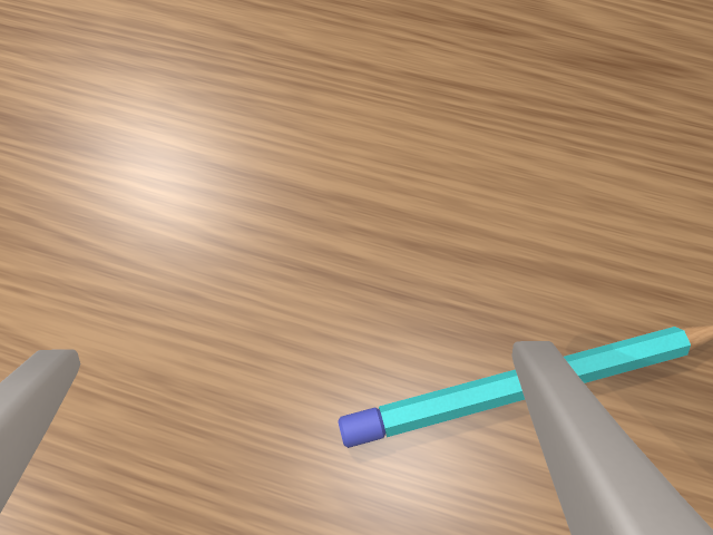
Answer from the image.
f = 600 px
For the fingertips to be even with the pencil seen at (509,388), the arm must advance 6.0 cm.
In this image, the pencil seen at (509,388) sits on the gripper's right.
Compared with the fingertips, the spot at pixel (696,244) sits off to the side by 12.1 cm to the right.
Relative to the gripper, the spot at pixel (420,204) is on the right.
